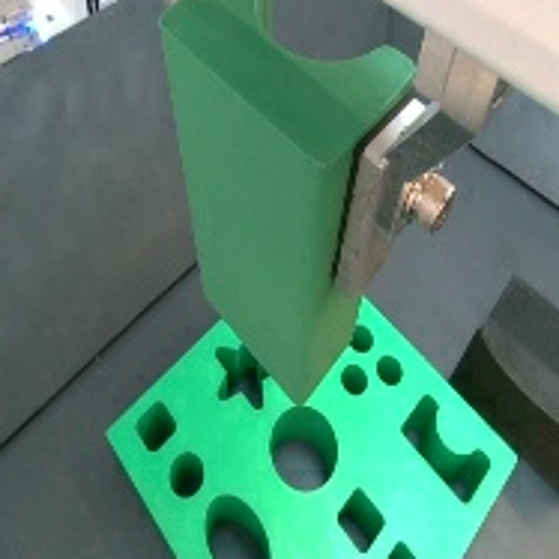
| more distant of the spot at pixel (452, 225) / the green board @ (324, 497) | The spot at pixel (452, 225). |
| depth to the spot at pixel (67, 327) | 16 in. |
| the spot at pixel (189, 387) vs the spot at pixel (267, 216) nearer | The spot at pixel (267, 216). |
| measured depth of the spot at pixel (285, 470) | 16 in. |
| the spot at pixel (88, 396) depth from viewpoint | 17 in. |
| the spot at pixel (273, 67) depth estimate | 5 in. |
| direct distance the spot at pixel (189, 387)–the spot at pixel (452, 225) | 13 in. |
